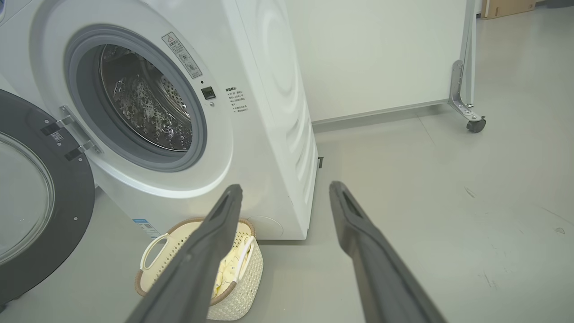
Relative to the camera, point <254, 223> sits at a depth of 0.614 m.
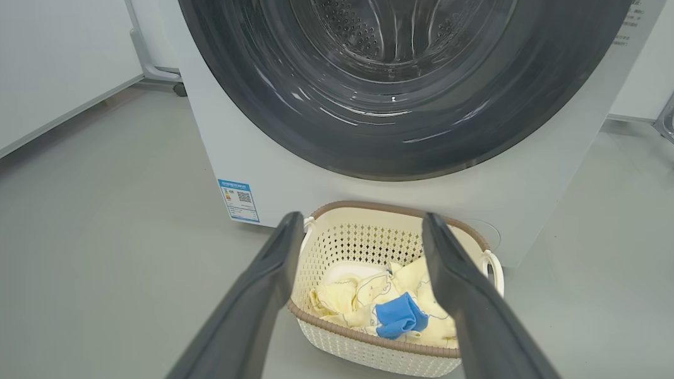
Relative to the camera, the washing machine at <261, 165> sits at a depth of 0.547 m.
